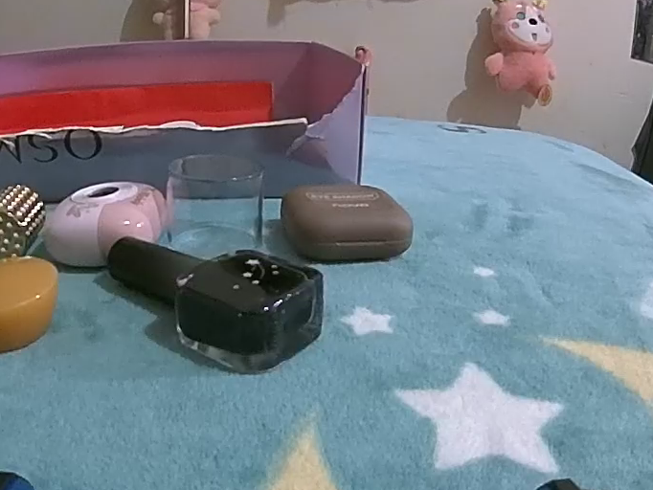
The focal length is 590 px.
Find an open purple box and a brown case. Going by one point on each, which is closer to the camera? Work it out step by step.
Open purple box: pixel (53, 156), depth ≈ 26.0 cm
Brown case: pixel (347, 223), depth ≈ 21.9 cm
Depths: 21.9 < 26.0
Answer: brown case
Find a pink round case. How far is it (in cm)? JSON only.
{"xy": [105, 223], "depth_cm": 20.4}
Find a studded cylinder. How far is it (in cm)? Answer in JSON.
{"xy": [7, 223], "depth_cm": 21.0}
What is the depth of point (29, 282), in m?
0.168
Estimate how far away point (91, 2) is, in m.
1.183
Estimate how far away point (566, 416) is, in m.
0.142
